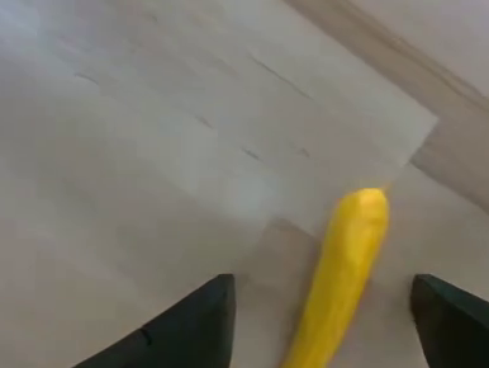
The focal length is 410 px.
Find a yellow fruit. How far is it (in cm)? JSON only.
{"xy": [356, 230], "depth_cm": 9.3}
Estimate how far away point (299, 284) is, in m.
0.108
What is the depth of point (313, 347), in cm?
10.0
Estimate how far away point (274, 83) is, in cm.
10.1
